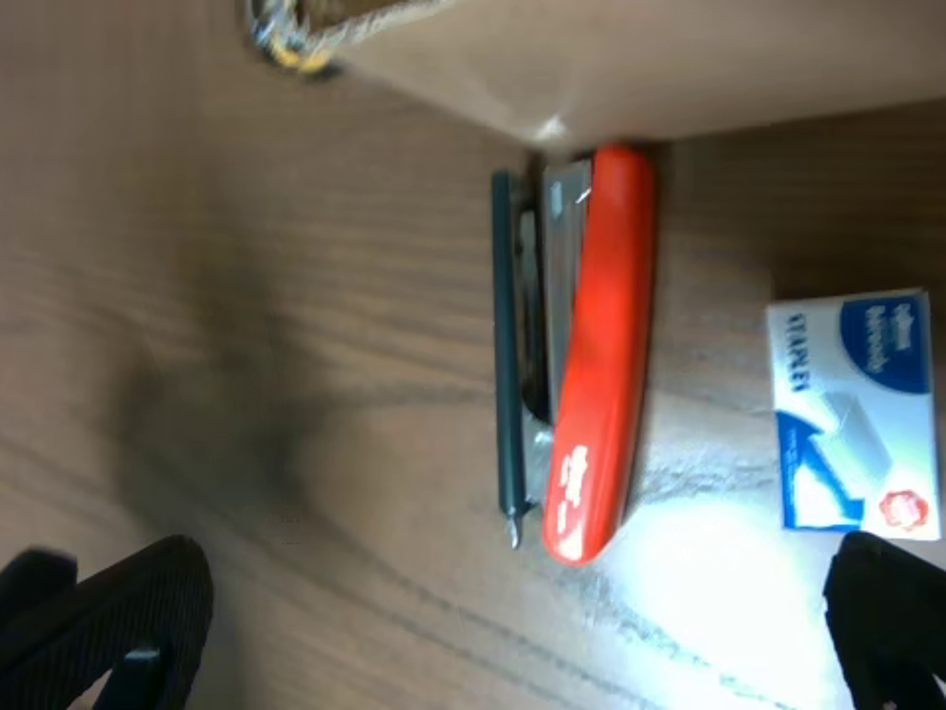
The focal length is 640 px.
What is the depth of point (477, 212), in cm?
18.7
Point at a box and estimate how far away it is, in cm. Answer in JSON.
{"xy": [854, 381], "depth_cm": 13.3}
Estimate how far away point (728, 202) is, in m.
0.155
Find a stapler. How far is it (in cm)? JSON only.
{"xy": [572, 215], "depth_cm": 15.5}
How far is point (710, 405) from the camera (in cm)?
16.2
